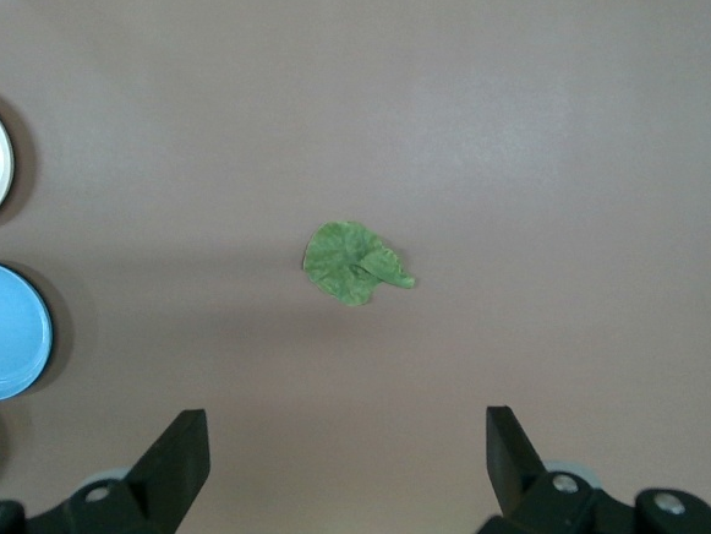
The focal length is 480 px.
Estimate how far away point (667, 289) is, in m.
0.620
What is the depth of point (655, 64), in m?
0.585
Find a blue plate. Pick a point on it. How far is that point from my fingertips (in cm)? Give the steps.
Where the fingertips would meet: pixel (348, 414), depth ≈ 16.4 cm
Blue plate: pixel (18, 334), depth ≈ 65.8 cm
Forward = object depth − fingertip depth = 65.8 − 16.4 = 49.4 cm
Right of the fingertips ≈ -49.5 cm
Down from the fingertips ≈ 7.1 cm
Total distance = √(forward² + right² + down²) = √(49.4² + (-49.5)² + 7.1²) = 70.3 cm
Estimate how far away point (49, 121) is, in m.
0.631
